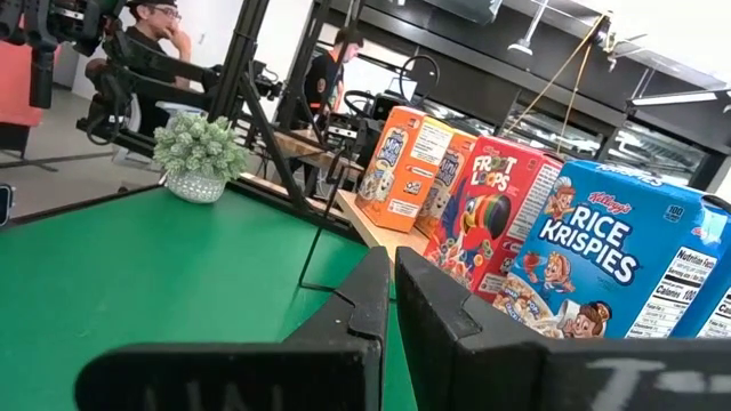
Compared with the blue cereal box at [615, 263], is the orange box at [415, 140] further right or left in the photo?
Left
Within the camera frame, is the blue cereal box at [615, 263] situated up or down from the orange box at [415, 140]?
Down
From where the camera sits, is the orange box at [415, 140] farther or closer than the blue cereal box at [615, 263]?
Farther
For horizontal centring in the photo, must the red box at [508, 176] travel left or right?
Left
